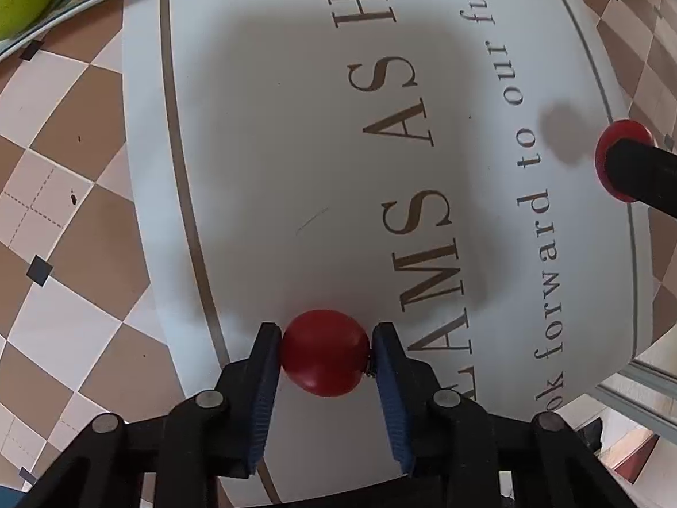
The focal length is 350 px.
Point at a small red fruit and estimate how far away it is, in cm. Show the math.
Position in the image: (323, 348)
Opposite edges: (284, 334), (364, 369)
Size in the image = √((364 − 284)² + (369 − 334)²) = 87 px
Actual size ≈ 3.0 cm
Distance from the camera = focal length × actual size / size in the image = 350 × 3.0 / 87 = 12.1 cm
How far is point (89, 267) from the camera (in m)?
0.124
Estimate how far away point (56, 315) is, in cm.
12.3
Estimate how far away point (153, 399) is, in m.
0.128
